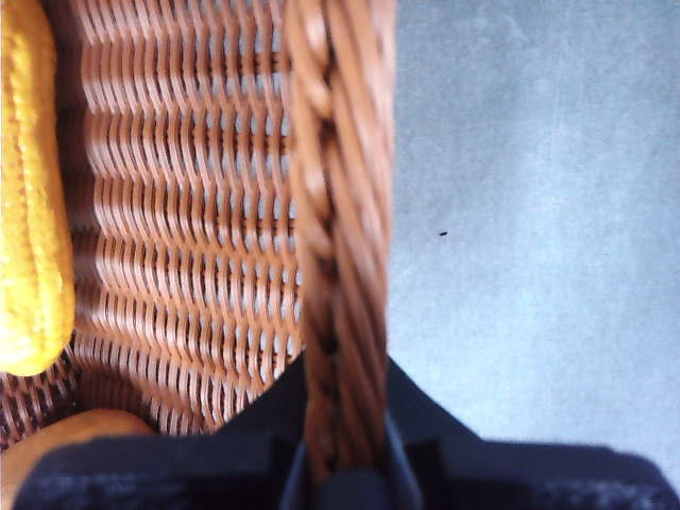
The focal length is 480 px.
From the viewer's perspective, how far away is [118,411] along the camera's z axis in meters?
0.216

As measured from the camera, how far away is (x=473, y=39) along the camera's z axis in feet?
0.920

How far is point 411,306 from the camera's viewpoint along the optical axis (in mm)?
311

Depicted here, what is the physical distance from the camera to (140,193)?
0.646 ft

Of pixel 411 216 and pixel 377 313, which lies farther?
pixel 411 216

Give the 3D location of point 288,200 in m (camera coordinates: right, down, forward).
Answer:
(-0.022, -0.019, 0.173)

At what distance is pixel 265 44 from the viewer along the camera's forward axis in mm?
168

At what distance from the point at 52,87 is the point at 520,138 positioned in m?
0.243

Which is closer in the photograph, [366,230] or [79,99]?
[366,230]

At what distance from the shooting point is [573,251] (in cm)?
29.7

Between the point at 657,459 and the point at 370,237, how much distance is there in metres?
0.340

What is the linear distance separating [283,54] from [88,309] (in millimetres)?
143

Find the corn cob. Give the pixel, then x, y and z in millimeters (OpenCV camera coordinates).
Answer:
(33,211), at (-129, -17, 198)

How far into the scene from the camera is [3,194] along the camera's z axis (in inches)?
7.55

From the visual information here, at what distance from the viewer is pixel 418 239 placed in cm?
30.3

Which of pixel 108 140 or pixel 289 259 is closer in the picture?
pixel 289 259

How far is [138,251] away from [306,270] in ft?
0.474

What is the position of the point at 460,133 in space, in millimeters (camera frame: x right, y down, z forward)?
(68, -73, 290)
